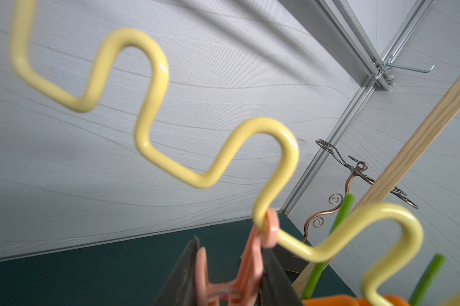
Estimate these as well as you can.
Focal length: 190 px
Measured at the fingertips, my distance to the pink clothespin is twenty-two millimetres.
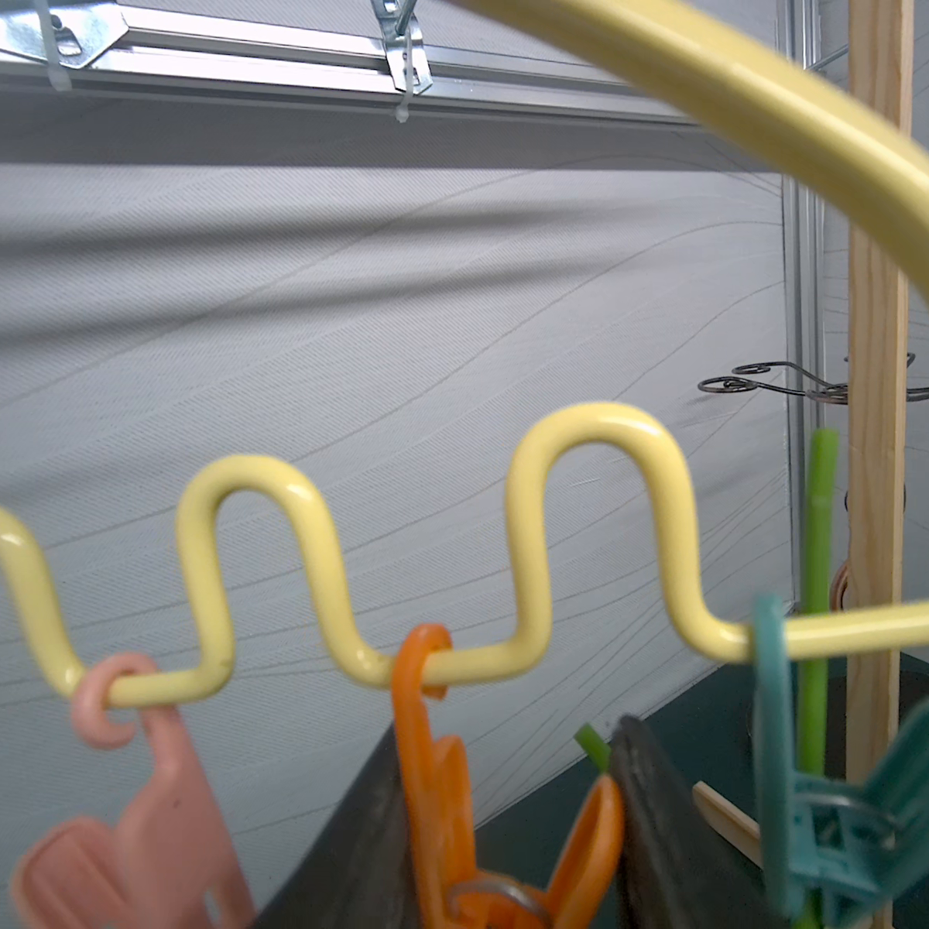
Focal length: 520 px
Measured at the fingertips, my distance to the orange clothespin at (469, 898) is twenty-two millimetres.
